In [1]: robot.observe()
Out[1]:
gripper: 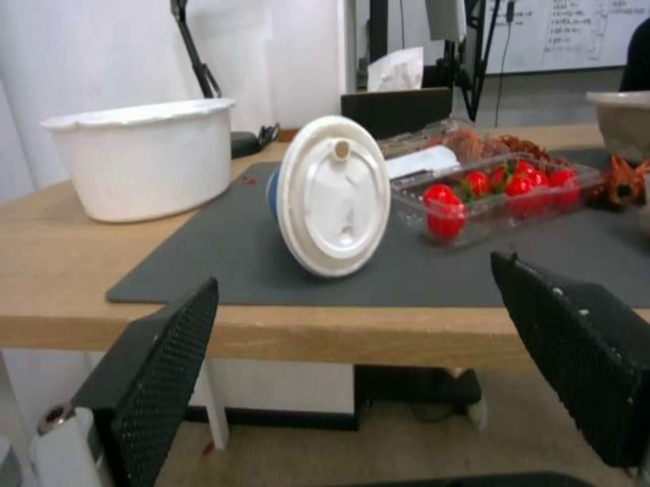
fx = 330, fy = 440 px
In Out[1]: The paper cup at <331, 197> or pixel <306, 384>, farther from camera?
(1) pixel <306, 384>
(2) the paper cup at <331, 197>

1

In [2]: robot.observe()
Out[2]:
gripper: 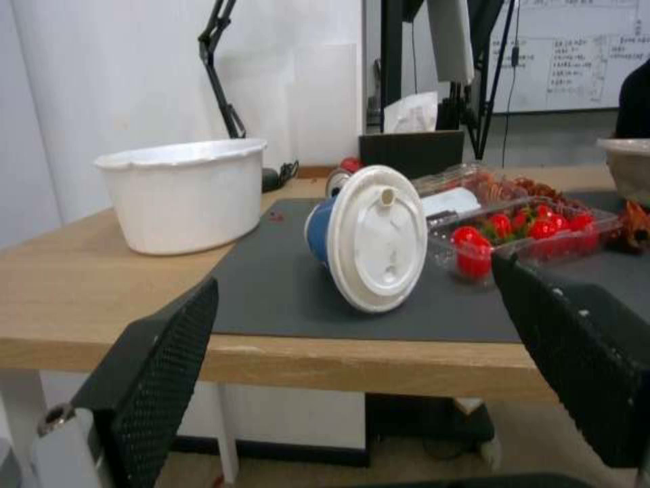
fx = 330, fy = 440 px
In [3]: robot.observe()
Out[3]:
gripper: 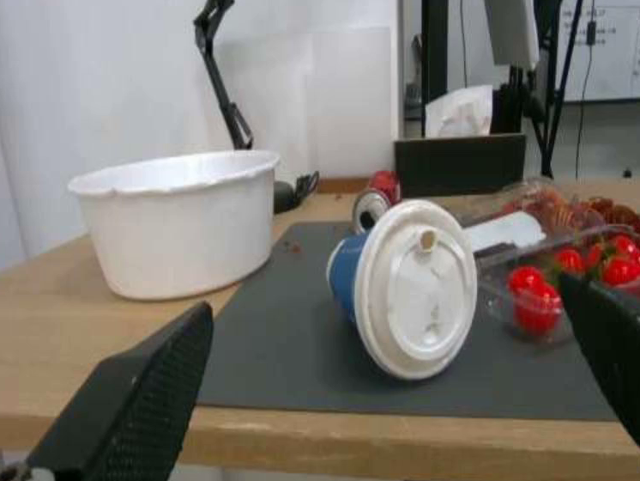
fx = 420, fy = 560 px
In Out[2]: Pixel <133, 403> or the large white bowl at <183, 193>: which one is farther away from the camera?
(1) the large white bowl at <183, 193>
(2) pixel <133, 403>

1

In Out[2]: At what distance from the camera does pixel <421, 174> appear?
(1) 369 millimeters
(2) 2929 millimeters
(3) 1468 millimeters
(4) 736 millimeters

4

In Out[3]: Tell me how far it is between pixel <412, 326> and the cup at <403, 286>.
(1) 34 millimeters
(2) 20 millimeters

2

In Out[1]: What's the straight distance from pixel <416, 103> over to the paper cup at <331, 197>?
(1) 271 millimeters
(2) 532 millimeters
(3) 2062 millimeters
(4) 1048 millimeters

2

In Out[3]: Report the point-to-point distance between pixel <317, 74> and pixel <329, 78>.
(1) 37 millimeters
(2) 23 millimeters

2

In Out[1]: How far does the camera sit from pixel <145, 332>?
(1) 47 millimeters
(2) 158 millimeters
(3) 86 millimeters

3

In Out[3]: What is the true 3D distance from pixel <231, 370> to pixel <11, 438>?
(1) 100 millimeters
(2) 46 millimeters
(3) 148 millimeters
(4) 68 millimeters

3

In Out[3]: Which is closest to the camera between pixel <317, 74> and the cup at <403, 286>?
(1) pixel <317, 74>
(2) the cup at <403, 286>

2

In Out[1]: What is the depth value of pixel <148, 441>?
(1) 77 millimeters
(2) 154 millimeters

1

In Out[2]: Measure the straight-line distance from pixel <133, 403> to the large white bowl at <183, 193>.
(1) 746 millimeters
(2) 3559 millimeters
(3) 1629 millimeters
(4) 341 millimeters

4

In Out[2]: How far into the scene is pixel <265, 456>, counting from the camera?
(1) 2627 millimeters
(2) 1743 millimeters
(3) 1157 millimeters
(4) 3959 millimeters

3

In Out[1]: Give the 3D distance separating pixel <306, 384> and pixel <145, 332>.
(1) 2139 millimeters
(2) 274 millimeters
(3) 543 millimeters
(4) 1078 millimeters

4

